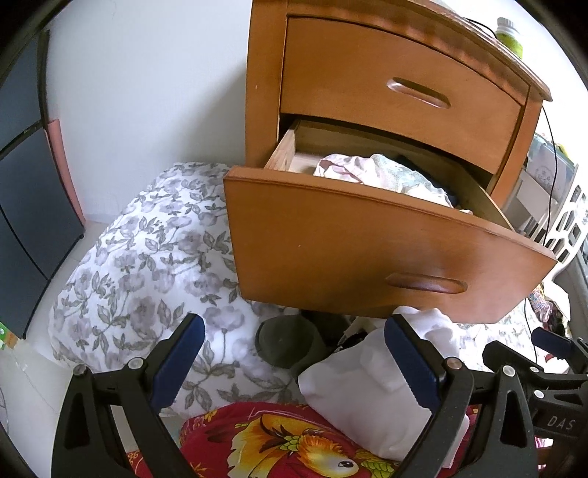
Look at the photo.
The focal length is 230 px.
### Roughly how far is the spot at pixel (162, 115) from the spot at pixel (300, 121) in the actual scene? In centimeters, please.
61.0

### Which is closer to where the photo was taken from, the spot at pixel (165, 235) or the spot at pixel (300, 121)?
spot at pixel (300, 121)

### Please estimate how far the spot at pixel (165, 235) lies from the spot at pixel (387, 160). In centimeters, please.
48.4

### Of the spot at pixel (251, 417) and the spot at pixel (162, 115), which sits deeper in the scene?
spot at pixel (162, 115)

